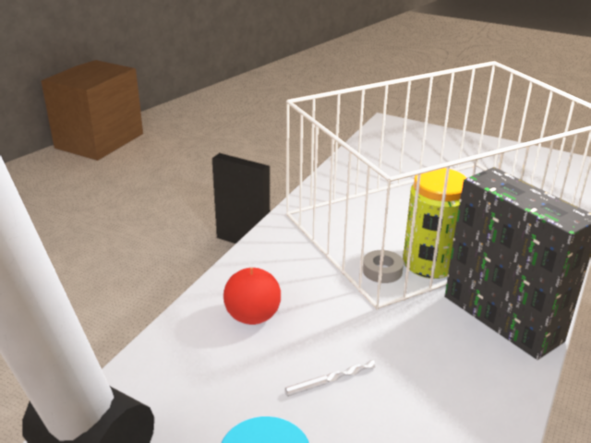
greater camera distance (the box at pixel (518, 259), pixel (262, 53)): pixel (262, 53)
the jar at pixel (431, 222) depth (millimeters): 971
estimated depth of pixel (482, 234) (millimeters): 890
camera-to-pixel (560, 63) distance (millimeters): 4237
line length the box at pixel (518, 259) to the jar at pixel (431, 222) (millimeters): 152
